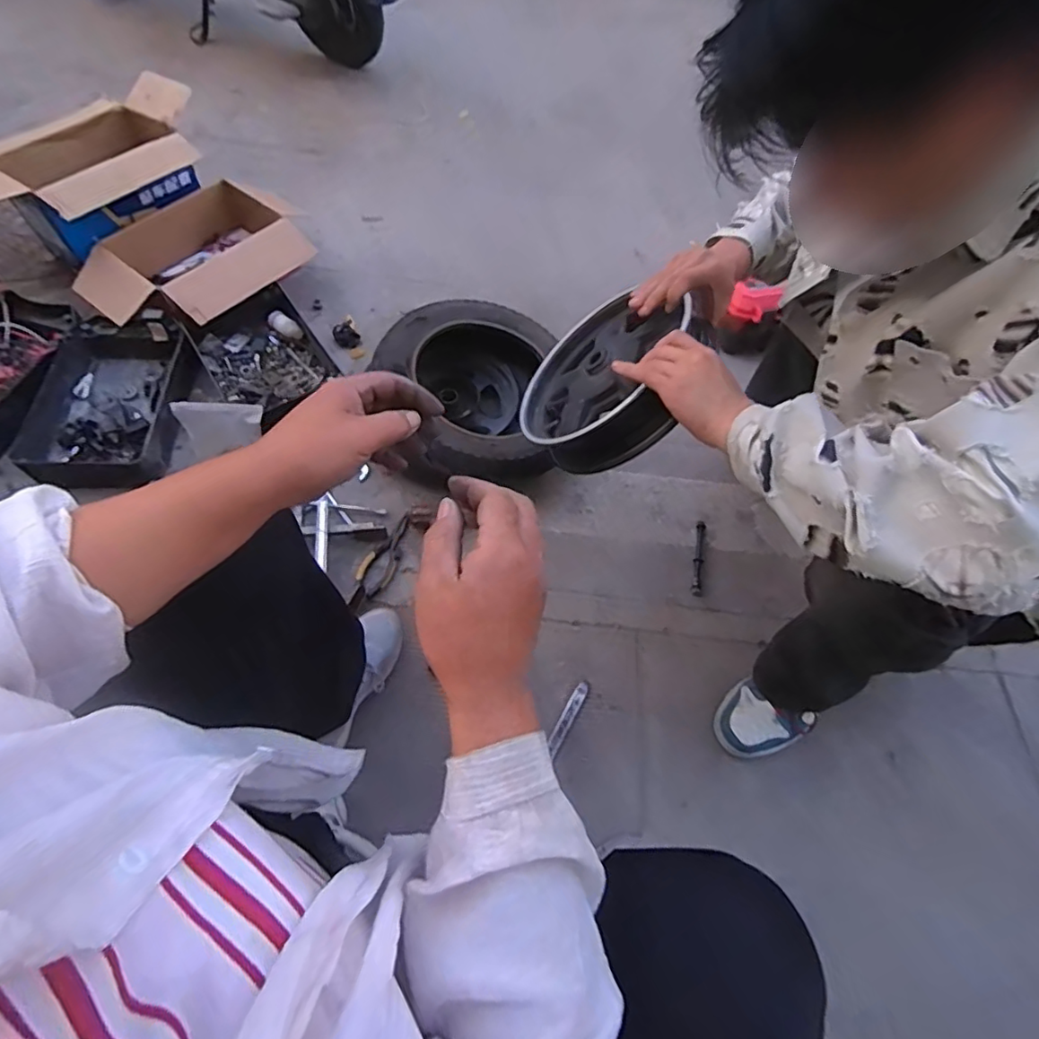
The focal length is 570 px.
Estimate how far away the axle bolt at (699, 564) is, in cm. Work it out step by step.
Edges: (701, 520), (696, 597)
Real span: about 13.6 cm
Span in the image = sqrt((701 - 696)^2 + (597 - 520)^2) = 77 px
Distance = focal length * real span / span in the image = 570 * 13.6 / 77 = 100.7 cm
